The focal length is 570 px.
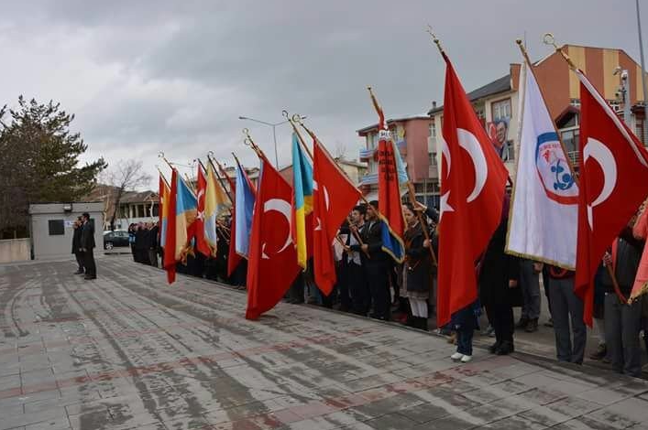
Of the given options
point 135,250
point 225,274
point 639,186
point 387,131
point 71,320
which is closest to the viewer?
point 639,186

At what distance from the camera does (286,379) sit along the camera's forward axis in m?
5.41

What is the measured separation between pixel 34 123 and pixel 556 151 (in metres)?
40.7

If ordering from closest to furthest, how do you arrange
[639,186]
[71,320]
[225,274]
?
[639,186], [71,320], [225,274]

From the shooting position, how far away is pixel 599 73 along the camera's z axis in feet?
137

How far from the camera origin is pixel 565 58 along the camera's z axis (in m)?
5.18

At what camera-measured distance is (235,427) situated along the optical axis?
423 cm

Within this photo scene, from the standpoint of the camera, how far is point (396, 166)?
25.1 feet

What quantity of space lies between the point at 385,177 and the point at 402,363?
2715mm

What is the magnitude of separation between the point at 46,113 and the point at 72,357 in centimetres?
4003

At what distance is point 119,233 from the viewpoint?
44.2m

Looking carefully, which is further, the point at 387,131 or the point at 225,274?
the point at 225,274

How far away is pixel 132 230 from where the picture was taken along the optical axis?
23531 millimetres

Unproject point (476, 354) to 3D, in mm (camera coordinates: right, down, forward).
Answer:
(1586, 1457, 5973)

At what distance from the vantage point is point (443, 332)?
23.5ft

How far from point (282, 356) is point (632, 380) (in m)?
3.41

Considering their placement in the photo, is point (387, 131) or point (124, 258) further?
point (124, 258)

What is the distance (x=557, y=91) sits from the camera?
3975 cm

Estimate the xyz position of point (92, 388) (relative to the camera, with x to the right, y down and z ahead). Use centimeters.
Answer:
(-218, 163, 539)

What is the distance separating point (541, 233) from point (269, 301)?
4480mm

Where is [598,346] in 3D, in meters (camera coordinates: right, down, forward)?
(3.13, 1.50, 6.54)

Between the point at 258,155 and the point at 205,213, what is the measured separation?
368cm

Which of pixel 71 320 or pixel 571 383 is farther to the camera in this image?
pixel 71 320
